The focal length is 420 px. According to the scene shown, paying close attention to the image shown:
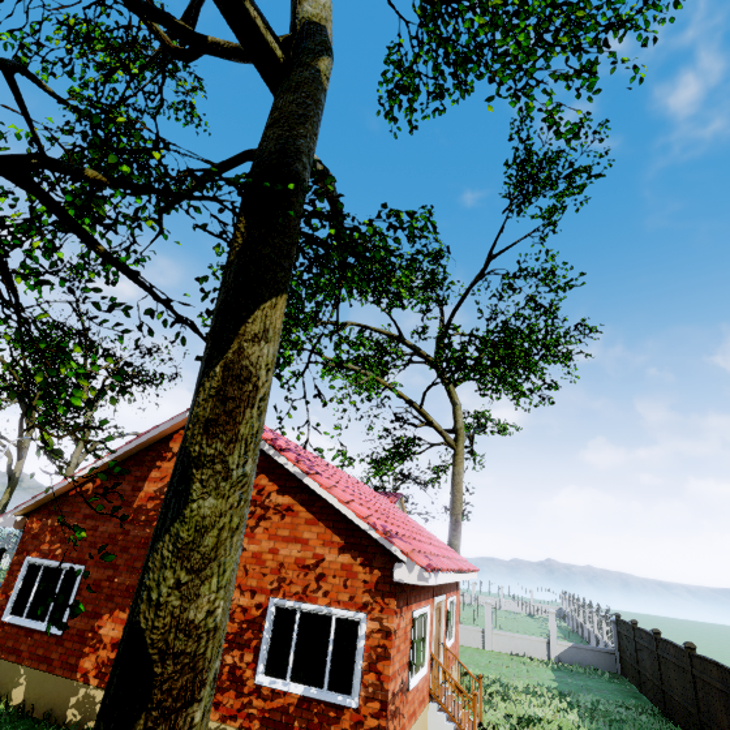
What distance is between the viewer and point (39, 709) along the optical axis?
8.53 metres

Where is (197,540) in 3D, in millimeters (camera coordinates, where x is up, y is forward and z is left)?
(-1418, 3313, 1346)

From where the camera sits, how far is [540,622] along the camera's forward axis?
37.7m

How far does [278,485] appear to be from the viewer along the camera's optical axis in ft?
29.6

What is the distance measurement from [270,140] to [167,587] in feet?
15.3

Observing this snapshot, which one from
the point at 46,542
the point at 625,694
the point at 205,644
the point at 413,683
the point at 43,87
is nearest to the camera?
the point at 205,644

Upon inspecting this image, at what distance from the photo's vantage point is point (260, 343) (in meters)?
4.05

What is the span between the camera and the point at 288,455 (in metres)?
9.02

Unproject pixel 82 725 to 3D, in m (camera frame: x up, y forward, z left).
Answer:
(-7.20, 8.10, 5.63)

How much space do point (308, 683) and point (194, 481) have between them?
19.7 ft

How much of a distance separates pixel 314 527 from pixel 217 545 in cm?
529

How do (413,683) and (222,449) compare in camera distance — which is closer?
(222,449)

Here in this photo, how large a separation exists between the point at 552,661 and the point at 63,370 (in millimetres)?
24736

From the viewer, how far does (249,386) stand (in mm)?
3890

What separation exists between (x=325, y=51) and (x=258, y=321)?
445 cm

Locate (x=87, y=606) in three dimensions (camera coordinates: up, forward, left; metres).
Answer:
(-5.45, 9.21, 6.21)

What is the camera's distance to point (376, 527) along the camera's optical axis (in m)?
7.70

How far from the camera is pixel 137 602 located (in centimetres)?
320

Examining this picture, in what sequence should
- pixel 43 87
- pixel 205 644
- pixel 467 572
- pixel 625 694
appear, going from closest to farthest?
pixel 205 644
pixel 43 87
pixel 467 572
pixel 625 694

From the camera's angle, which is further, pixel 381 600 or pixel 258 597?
pixel 258 597

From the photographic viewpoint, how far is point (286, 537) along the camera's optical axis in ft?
27.8

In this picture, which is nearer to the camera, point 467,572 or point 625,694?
point 467,572

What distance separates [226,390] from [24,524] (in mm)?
11102
